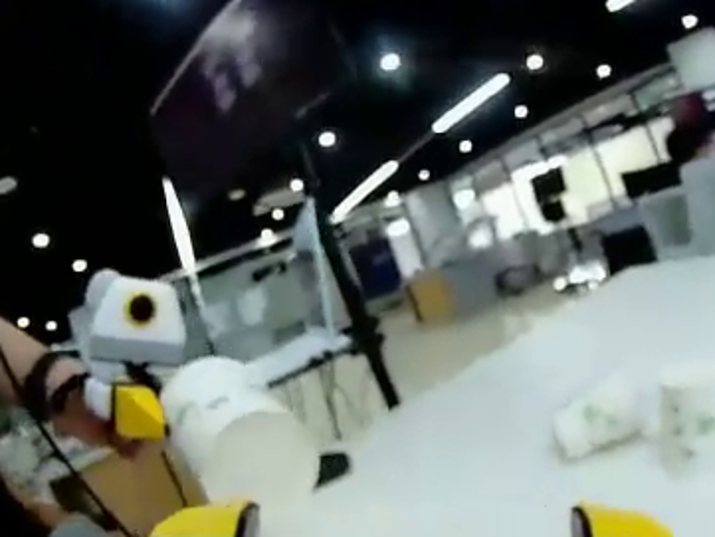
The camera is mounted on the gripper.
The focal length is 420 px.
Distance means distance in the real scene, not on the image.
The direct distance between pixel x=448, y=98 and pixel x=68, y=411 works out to 489.1 centimeters.
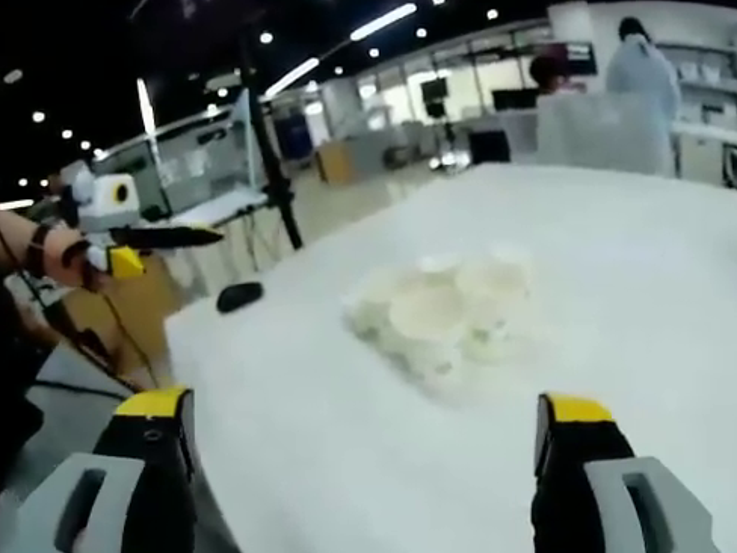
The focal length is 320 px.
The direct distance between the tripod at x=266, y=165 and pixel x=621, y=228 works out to 84.0 centimeters.
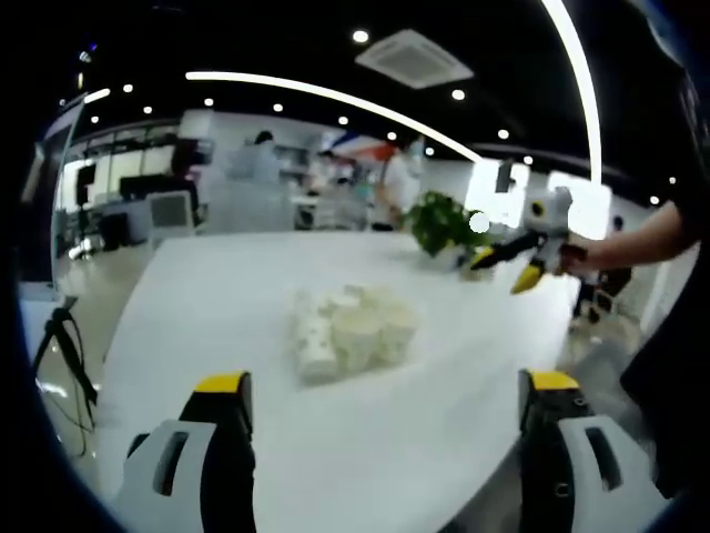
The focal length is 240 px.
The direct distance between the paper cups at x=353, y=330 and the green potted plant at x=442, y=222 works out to 63.1 centimeters.
